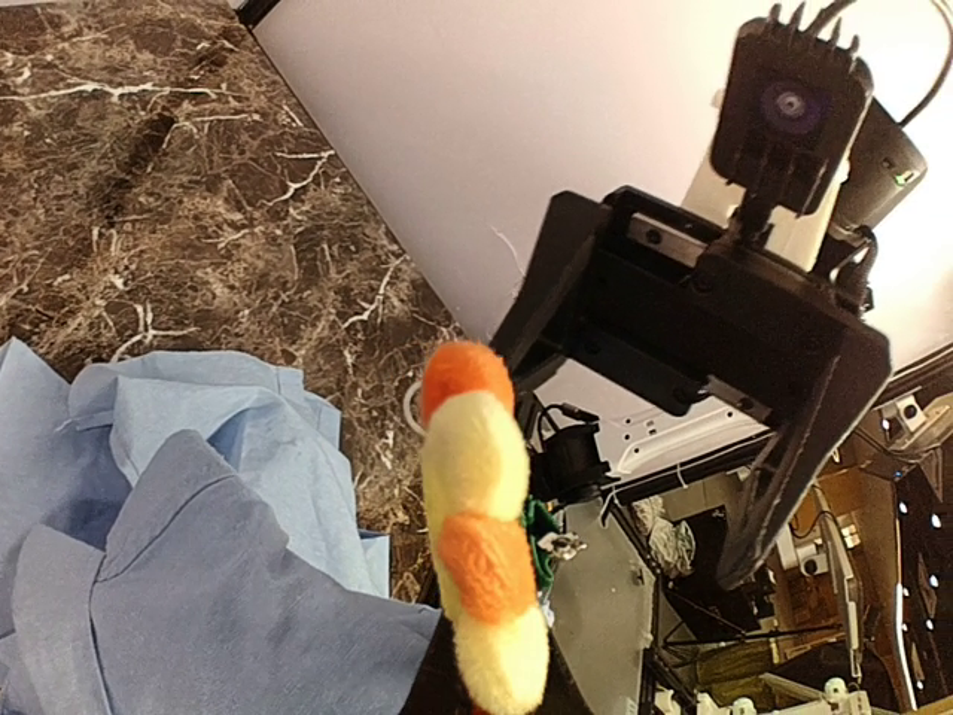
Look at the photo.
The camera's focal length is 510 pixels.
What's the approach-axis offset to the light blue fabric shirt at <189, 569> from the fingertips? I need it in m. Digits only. 0.034
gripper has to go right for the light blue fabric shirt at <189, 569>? no
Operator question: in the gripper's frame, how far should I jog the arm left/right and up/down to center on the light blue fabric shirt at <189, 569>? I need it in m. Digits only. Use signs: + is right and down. [-0.093, 0.032]
